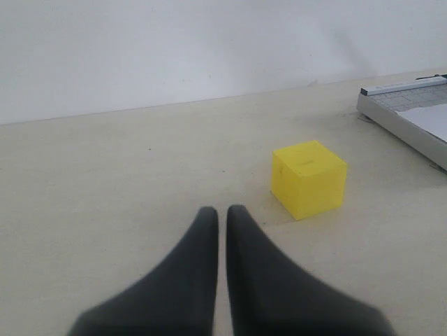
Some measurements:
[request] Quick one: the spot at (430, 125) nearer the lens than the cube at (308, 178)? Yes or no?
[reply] no
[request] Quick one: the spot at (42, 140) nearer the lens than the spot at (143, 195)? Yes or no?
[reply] no
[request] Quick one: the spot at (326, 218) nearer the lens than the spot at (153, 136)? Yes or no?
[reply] yes
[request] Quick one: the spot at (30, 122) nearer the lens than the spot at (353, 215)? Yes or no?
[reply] no
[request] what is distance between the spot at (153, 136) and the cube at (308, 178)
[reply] approximately 11.2 in
